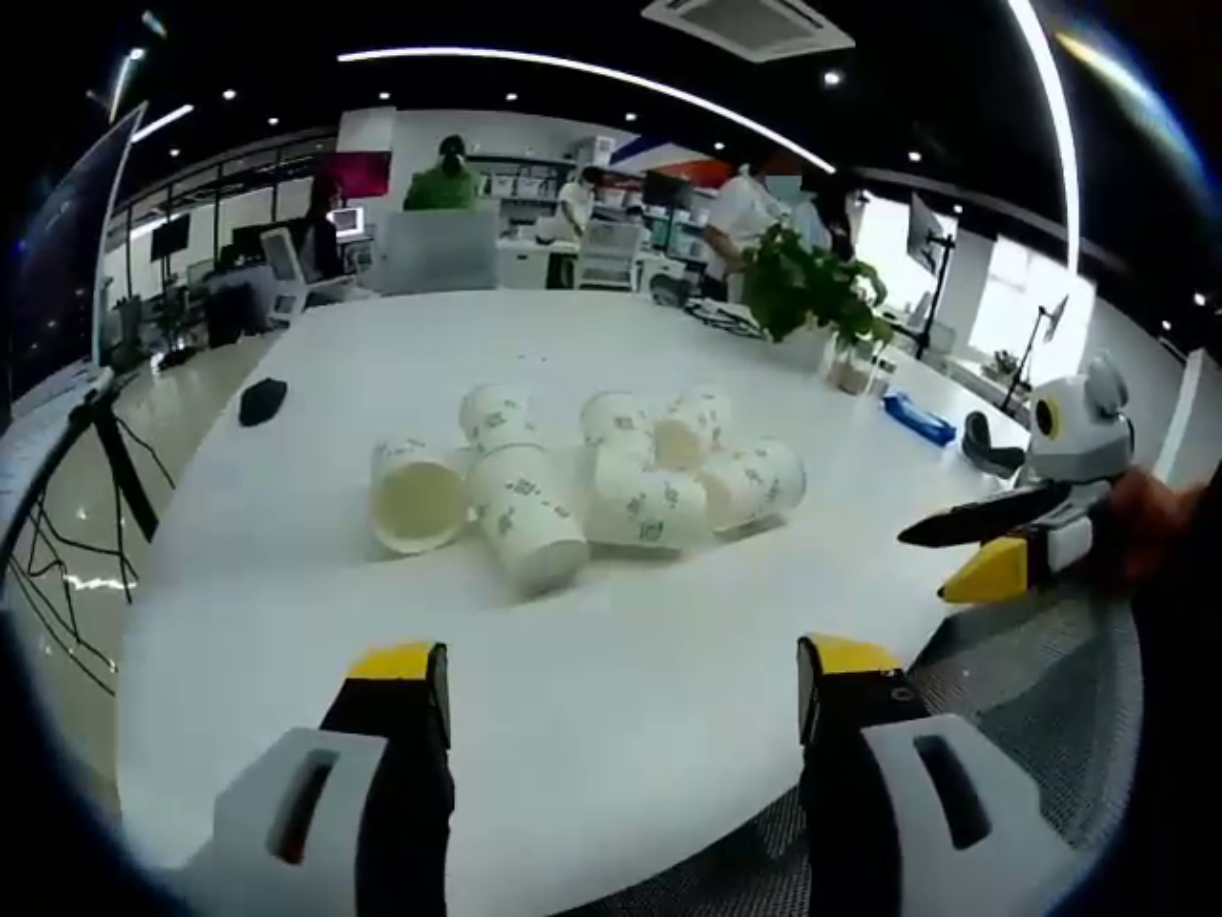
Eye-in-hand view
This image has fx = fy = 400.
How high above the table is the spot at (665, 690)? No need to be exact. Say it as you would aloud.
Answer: zero centimetres
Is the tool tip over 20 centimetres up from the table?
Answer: no
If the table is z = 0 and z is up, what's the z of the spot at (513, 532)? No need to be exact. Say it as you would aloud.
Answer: five centimetres
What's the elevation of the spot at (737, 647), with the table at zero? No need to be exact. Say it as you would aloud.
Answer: zero centimetres
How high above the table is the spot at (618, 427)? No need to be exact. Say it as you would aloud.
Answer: six centimetres
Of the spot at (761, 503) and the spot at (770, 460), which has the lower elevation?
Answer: the spot at (761, 503)
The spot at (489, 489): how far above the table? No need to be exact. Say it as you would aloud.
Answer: five centimetres
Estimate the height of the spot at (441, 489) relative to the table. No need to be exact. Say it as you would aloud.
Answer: five centimetres
